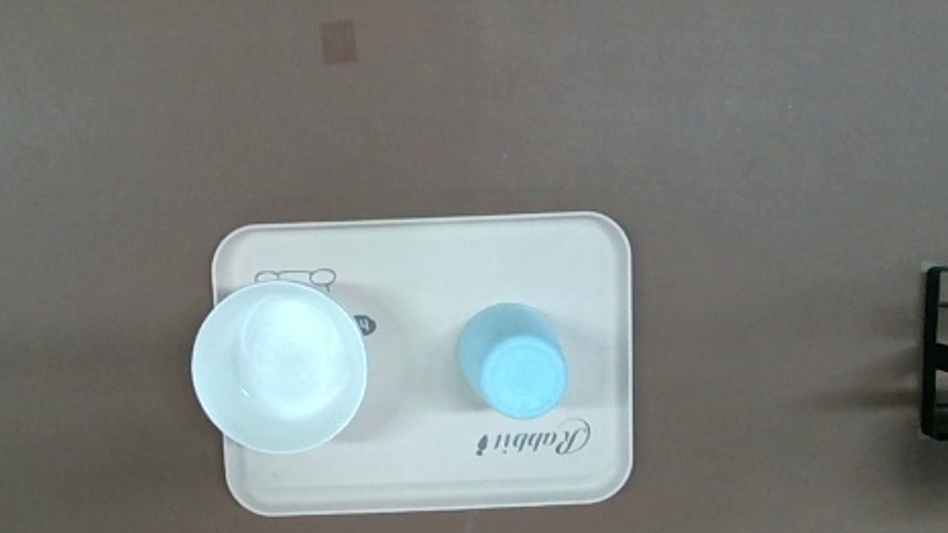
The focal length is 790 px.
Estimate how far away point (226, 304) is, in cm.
54.1
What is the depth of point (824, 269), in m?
0.585
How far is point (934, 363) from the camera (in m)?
0.574
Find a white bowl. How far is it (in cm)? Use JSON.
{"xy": [277, 367], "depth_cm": 57.7}
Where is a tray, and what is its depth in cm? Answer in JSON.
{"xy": [426, 448], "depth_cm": 59.9}
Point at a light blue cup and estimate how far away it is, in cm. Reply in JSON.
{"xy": [507, 350], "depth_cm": 49.6}
